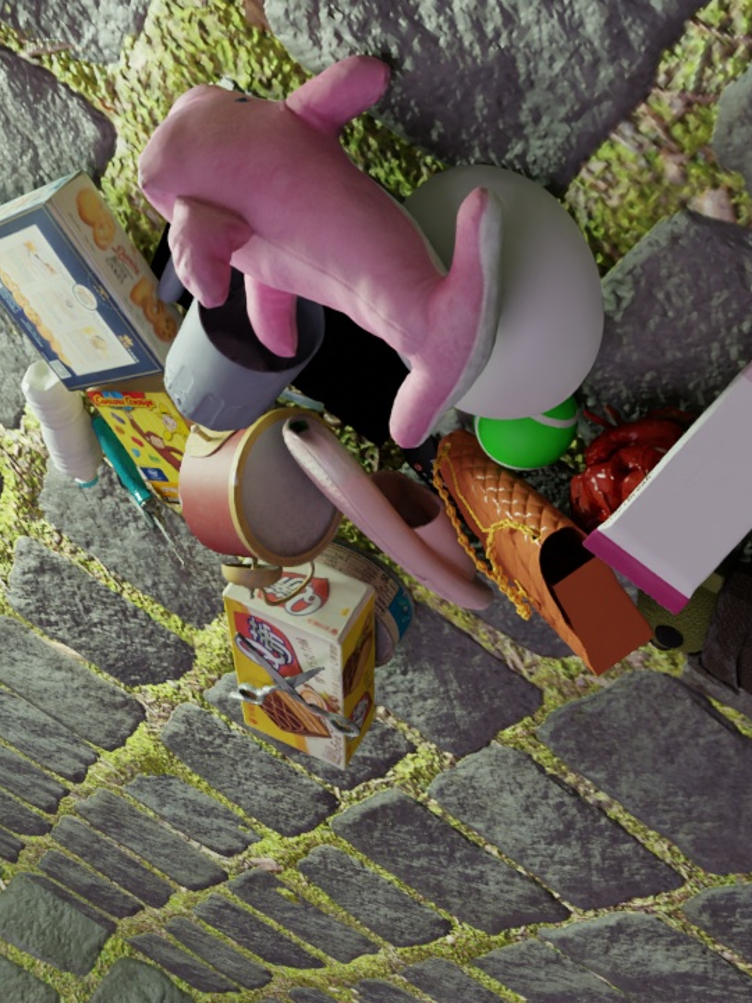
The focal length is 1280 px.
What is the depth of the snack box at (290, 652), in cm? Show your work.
Edge pixels: (317, 562), (317, 758)
True span ≈ 16.8 cm
Span in pixels = 758 − 562 = 196 px
Depth = focal length × true span ÷ span in pixels = 1280 × 16.8 ÷ 196 = 109.7 cm
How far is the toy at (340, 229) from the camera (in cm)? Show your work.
Edge pixels: (170, 108), (484, 333)
True span ≈ 21.0 cm
Span in pixels = √((484 − 170)² + (333 − 108)²) = 386 px
Depth = focal length × true span ÷ span in pixels = 1280 × 21.0 ÷ 386 = 69.6 cm
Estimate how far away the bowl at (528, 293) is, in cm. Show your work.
Edge pixels: (478, 165), (537, 415)
True span ≈ 14.6 cm
Span in pixels = √((537 − 478)² + (415 − 165)²) = 257 px
Depth = focal length × true span ÷ span in pixels = 1280 × 14.6 ÷ 257 = 72.7 cm
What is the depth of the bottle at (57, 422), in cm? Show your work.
Edge pixels: (37, 360), (90, 484)
True span ≈ 11.7 cm
Span in pixels = √((90 − 37)² + (484 − 360)²) = 135 px
Depth = focal length × true span ÷ span in pixels = 1280 × 11.7 ÷ 135 = 110.9 cm
